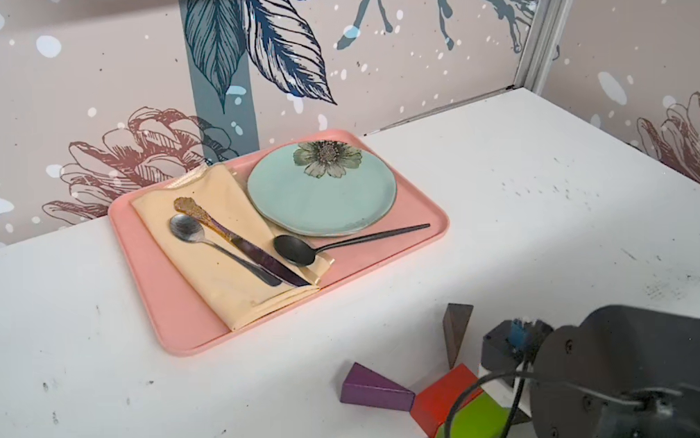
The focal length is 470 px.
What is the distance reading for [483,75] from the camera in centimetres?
91.7

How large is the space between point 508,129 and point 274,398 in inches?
23.21

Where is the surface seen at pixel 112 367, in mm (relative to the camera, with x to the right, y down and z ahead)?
(-233, 136, 431)

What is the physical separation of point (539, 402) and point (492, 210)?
432 millimetres

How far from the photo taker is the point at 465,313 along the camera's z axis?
488 millimetres

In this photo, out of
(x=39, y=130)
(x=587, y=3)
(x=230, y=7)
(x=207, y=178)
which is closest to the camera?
(x=39, y=130)

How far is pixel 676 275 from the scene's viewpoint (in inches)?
23.43

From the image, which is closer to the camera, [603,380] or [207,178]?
[603,380]

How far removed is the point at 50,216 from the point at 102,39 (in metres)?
0.225

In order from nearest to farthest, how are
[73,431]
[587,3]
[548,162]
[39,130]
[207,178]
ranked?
[73,431], [39,130], [207,178], [548,162], [587,3]

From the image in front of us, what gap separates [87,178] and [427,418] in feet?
1.598

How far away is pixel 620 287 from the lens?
0.572m

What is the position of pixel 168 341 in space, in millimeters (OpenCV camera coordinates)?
(-185, 116, 453)

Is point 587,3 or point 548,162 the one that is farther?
point 587,3

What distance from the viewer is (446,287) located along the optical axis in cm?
54.7

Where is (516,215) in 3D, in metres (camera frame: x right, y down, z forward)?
(0.217, -0.004, 0.653)

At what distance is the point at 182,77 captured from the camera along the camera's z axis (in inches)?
23.13

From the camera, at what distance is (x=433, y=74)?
2.769 ft

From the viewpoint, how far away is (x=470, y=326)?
51.0 centimetres

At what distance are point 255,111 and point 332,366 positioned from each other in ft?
1.236

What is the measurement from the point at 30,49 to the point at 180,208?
9.12 inches

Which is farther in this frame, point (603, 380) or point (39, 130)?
point (39, 130)

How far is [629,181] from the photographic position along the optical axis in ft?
2.401
